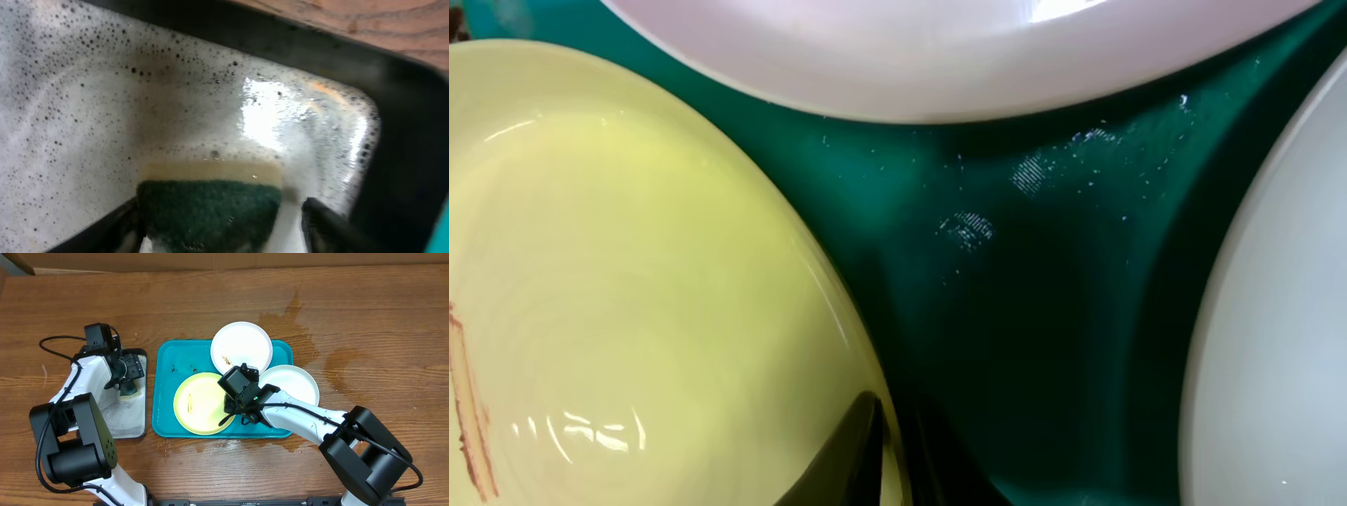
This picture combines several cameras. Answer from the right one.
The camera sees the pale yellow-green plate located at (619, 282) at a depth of 11.3cm.
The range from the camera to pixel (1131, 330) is 8.4cm.
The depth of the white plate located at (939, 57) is 8.5cm.
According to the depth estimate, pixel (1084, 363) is 8.7cm from the camera.
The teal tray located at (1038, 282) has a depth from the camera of 8.8cm.
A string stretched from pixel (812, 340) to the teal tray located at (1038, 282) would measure 4.9cm.
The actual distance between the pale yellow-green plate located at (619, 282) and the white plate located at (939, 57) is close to 9.3cm.
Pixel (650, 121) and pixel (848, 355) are 7.3cm apart.
